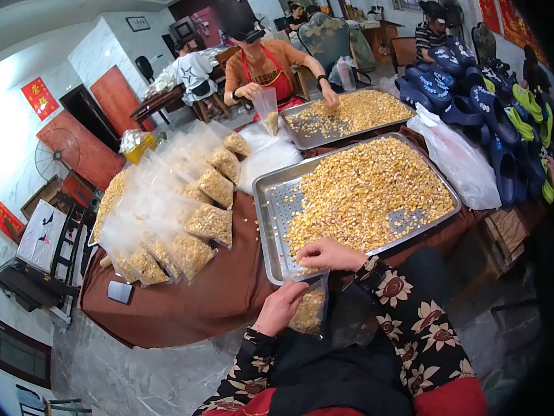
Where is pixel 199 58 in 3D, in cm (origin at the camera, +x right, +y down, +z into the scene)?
(-97.1, -198.0, 218.0)

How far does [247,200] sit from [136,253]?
0.427m

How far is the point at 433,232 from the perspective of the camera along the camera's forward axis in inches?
18.53

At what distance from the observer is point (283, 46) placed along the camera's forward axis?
3.069 ft

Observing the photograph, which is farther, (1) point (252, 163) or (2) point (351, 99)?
(2) point (351, 99)

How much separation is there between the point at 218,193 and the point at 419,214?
65.0cm

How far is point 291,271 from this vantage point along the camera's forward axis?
0.535 m

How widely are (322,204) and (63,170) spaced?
4.136 metres

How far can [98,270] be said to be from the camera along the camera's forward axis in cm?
72.3

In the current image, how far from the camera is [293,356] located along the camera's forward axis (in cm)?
44.7

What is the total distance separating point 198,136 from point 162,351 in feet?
4.657

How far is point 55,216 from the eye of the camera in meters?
1.727

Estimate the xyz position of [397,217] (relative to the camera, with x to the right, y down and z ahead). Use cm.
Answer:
(35.2, 3.0, 54.8)

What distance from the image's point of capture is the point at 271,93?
0.850 m

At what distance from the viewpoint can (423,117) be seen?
70.1cm

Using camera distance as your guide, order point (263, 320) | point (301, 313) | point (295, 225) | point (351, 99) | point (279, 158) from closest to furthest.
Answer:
point (263, 320)
point (301, 313)
point (295, 225)
point (279, 158)
point (351, 99)

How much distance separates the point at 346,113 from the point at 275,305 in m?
0.876

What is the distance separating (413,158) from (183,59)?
289.6 cm

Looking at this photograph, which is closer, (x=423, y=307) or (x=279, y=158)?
(x=423, y=307)

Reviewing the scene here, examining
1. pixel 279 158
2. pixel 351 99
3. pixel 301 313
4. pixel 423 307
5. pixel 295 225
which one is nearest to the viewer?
pixel 423 307

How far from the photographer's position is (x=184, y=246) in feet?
1.918

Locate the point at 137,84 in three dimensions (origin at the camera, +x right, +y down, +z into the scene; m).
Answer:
(-3.245, -2.954, 3.657)
